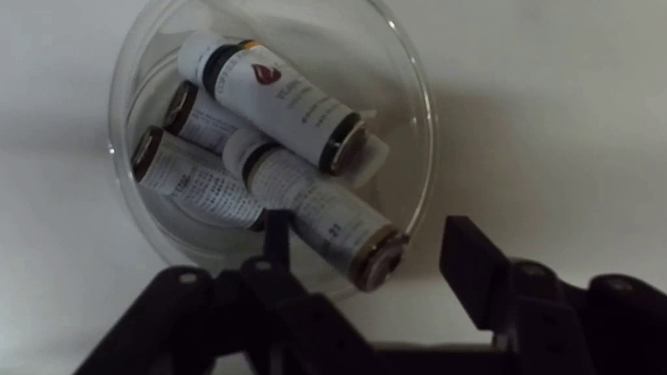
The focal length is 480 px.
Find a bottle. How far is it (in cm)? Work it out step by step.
Pixel: (250, 82)
Opposite edges: (187, 39), (357, 152)
Size in pixels = √((357 - 187)² + (152 - 39)²) = 204 px
Physical size ≈ 8.1 cm
Distance from the camera = focal length · physical size / size in pixels = 480 · 8.1 / 204 = 19.1 cm
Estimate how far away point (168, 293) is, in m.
0.110
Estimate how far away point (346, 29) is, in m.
0.270
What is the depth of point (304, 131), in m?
0.173
